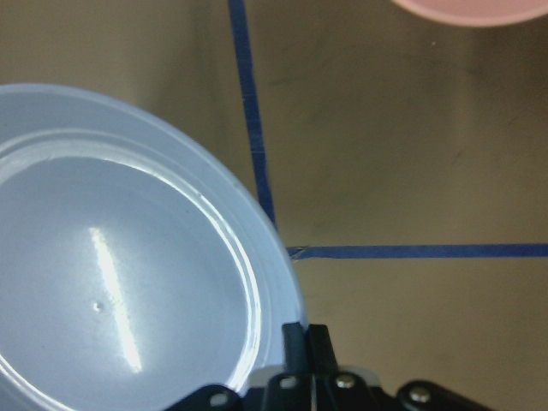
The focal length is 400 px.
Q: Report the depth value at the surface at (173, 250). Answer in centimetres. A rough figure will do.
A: 19cm
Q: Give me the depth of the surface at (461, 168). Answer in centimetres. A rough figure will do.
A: 24cm
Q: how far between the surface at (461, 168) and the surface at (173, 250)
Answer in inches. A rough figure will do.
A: 7in
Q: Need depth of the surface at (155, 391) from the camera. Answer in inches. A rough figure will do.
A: 8in
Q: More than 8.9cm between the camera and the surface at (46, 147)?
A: Yes
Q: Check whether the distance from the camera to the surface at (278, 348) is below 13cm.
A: No
